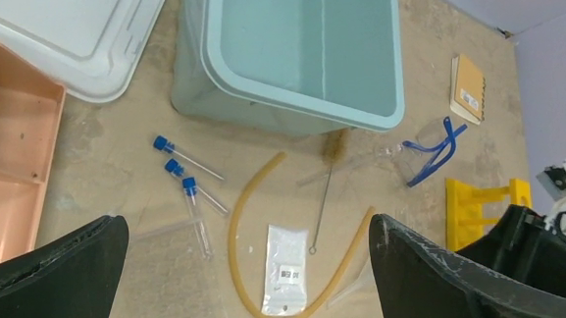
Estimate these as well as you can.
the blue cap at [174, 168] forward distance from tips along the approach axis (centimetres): 19.0
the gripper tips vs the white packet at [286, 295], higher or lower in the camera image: higher
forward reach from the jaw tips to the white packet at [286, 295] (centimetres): 11.7
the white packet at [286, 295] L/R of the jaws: right
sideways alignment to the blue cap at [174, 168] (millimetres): left by 85
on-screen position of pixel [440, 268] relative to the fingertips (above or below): below
